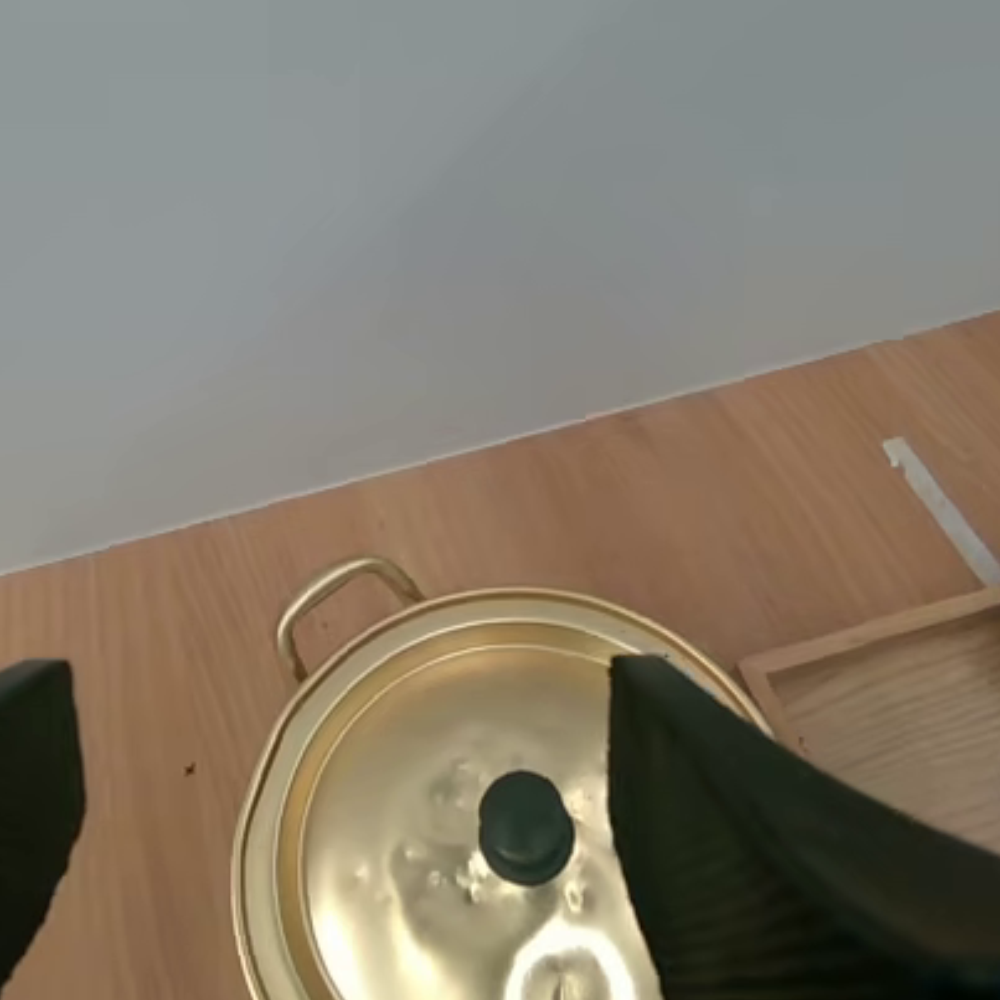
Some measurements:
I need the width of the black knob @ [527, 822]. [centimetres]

2.6 cm

